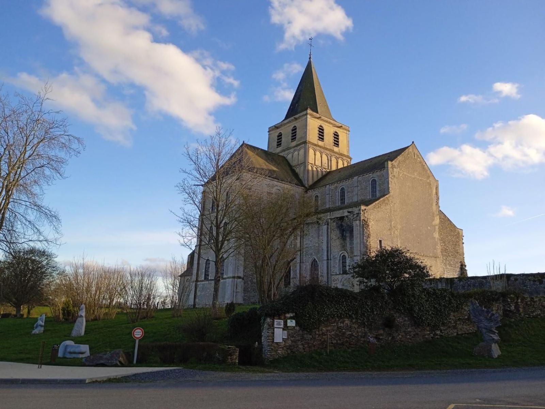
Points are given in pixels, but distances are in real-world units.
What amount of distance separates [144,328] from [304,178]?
82.0ft

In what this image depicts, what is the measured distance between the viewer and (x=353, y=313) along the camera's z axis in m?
17.7

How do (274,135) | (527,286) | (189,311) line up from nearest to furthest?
(527,286) → (189,311) → (274,135)

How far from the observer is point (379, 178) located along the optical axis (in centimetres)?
3628

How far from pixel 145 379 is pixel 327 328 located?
7.69m

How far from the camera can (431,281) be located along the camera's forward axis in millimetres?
28516

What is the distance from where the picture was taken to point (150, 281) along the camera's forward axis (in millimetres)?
30234

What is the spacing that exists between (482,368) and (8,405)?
14121 millimetres

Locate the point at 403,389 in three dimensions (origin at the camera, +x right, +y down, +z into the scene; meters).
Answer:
(3.15, 4.44, 10.36)

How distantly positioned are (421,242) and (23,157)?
98.7 ft

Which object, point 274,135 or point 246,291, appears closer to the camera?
point 246,291

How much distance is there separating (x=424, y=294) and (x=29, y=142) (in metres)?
17.7

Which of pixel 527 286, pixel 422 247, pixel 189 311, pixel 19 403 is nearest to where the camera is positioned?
pixel 19 403

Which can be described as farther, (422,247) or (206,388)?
(422,247)

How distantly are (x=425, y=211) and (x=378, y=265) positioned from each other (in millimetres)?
20596

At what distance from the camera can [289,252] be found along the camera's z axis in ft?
88.9

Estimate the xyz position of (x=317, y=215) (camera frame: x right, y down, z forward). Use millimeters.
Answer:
(3611, 920, 34750)

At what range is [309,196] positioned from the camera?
131ft

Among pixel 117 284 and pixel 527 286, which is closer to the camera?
pixel 527 286

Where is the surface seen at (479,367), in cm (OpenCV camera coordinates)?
(721, 568, 1498)

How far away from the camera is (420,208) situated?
37500mm

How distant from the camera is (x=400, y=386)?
10.9 meters

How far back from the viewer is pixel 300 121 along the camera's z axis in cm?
4616
